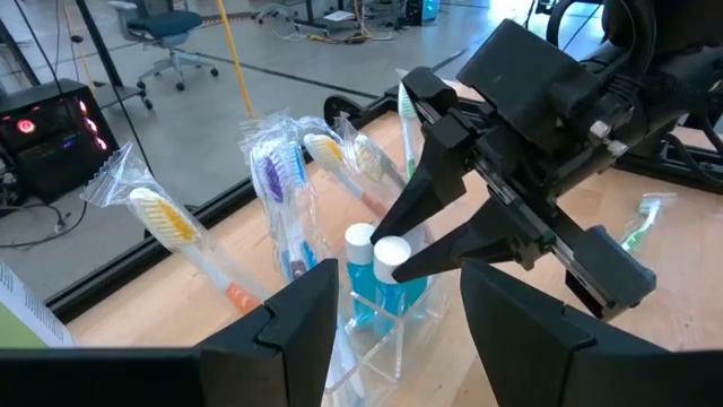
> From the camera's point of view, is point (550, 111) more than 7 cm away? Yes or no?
yes
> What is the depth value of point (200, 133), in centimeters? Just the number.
243.0
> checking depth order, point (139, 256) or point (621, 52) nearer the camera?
point (621, 52)
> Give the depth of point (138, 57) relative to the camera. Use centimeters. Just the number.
348.0
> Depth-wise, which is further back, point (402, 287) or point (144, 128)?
point (144, 128)
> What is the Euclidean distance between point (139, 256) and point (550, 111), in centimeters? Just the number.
36.5
